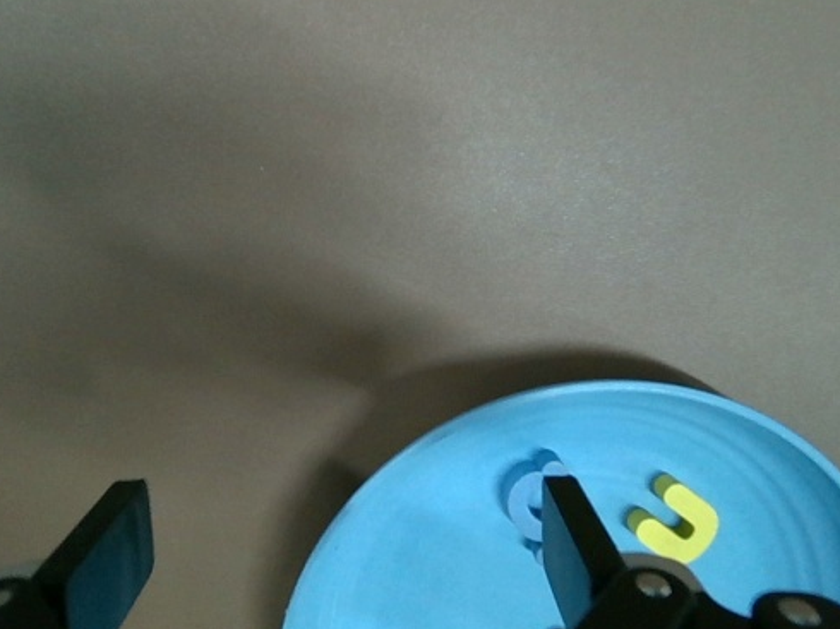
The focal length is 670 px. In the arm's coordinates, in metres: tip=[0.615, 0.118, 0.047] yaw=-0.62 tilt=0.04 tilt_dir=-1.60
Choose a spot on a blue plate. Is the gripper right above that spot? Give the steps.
Blue plate: pixel (799, 467)
Going straight down, the gripper lands at: (353, 407)
Error right in the image: about 0.137 m
Error up in the image: about -0.015 m
Image right, in the arm's axes = (cos(yaw), sin(yaw)) = (cos(-0.62), sin(-0.62)) = (0.814, -0.581)
Image up, in the arm's axes = (-sin(yaw), cos(yaw)) = (0.581, 0.814)
Move = error right * image right + error up * image up = 0.137 * (0.814, -0.581) + (-0.015) * (0.581, 0.814) = (0.103, -0.092) m
Target = tip + move = (0.615, 0.118) + (0.103, -0.092) = (0.718, 0.026) m
Distance to move = sqrt(0.103^2 + (-0.092)^2) = 0.138 m
Lined up (within 0.02 m)? 0.138 >= 0.02, so no
